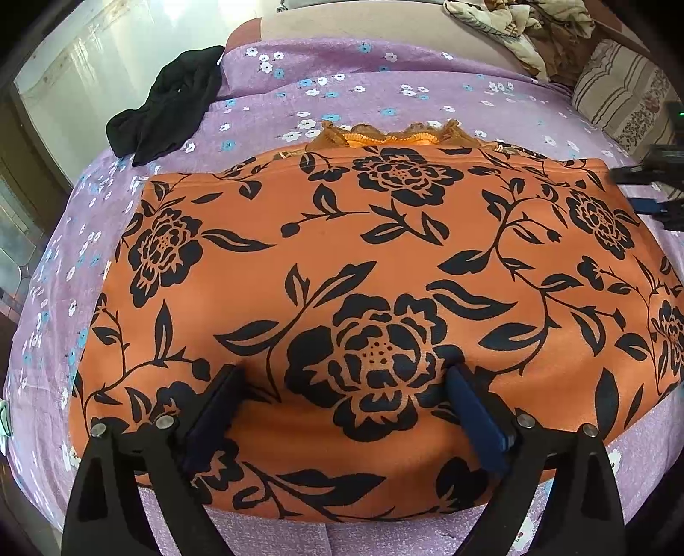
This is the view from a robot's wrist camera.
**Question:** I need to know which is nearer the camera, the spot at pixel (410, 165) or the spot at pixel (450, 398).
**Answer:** spot at pixel (450, 398)

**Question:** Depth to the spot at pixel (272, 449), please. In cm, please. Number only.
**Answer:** 9.1

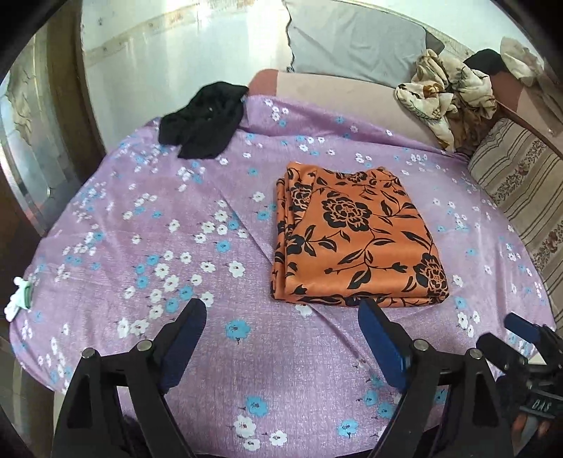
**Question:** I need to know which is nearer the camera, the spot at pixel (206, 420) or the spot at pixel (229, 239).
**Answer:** spot at pixel (206, 420)

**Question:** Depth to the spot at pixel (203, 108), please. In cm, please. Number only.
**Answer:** 59.7

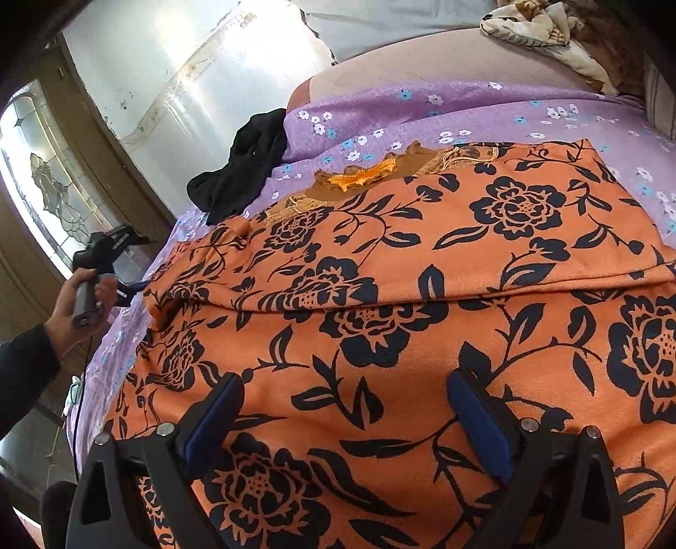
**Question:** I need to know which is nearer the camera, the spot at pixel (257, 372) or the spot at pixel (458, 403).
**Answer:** spot at pixel (458, 403)

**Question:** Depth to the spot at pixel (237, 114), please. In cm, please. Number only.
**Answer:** 70.2

